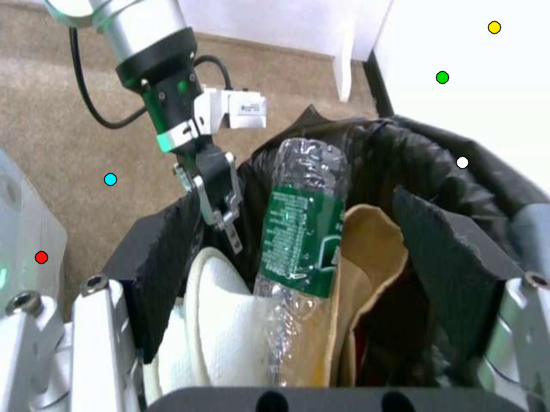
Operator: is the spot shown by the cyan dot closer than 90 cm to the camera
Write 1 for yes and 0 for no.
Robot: 1
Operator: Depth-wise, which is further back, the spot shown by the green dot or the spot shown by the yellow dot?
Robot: the spot shown by the green dot
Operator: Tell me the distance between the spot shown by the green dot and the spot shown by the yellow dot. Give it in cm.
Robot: 11.9 cm
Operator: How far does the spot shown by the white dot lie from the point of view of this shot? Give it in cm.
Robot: 16.5 cm
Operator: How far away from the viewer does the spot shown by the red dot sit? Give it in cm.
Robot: 35.8 cm
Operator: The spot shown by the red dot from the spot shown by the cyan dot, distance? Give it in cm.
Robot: 22.0 cm
